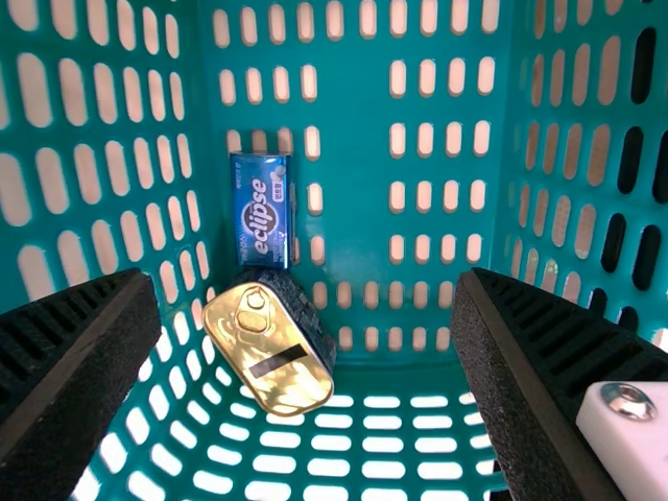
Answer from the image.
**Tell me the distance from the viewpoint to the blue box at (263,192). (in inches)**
Approximately 10.2 in

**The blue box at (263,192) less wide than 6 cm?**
Yes

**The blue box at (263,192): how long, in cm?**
Approximately 7.4 cm

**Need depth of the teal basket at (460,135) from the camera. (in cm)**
Approximately 26.2 cm

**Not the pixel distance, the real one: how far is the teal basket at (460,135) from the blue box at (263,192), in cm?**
Approximately 13.2 cm

